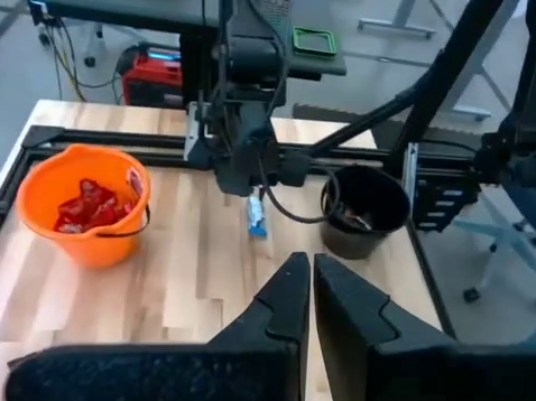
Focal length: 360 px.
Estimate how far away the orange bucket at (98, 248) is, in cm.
52.3
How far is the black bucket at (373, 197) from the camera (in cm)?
64.0
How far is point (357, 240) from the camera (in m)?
0.592
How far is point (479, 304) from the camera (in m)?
1.600
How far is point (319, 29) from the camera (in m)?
1.029
